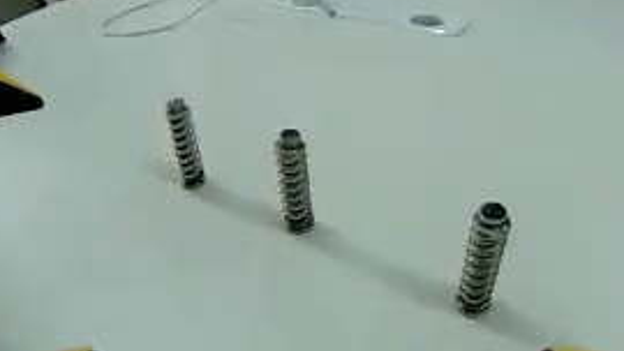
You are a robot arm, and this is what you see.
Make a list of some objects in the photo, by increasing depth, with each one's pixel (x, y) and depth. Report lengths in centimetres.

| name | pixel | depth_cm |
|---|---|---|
| metal spring | [488, 232] | 17.9 |
| metal spring | [292, 155] | 23.8 |
| metal spring | [188, 155] | 29.2 |

